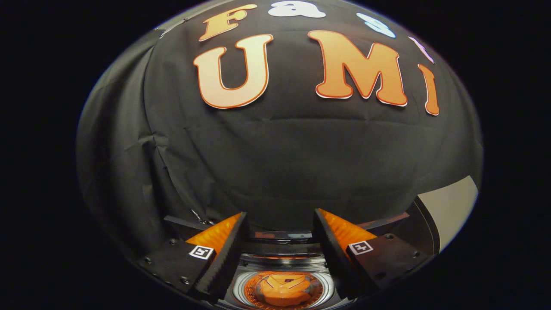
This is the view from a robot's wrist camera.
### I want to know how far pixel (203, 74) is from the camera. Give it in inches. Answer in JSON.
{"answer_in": 14.8}

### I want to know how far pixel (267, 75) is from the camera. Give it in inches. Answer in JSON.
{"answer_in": 14.5}

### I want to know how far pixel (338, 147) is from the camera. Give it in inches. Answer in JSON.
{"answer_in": 17.8}

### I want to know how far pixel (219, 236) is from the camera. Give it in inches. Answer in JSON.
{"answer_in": 3.6}

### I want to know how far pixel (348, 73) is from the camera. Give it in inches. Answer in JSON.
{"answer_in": 12.7}

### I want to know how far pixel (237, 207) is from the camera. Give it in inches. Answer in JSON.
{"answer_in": 26.3}

